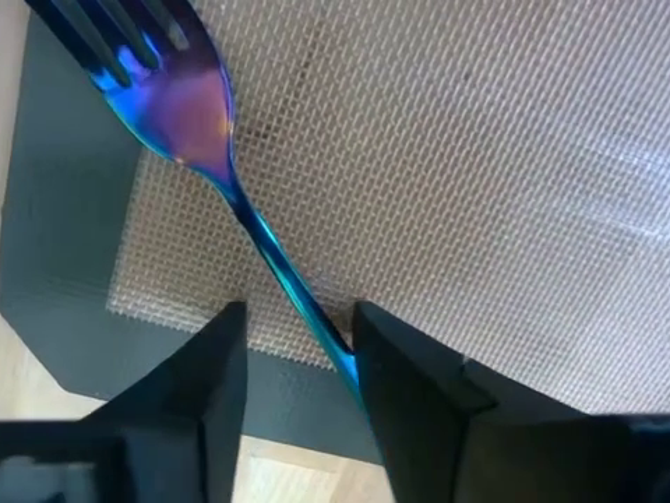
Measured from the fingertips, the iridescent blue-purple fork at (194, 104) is 0.06 m away.
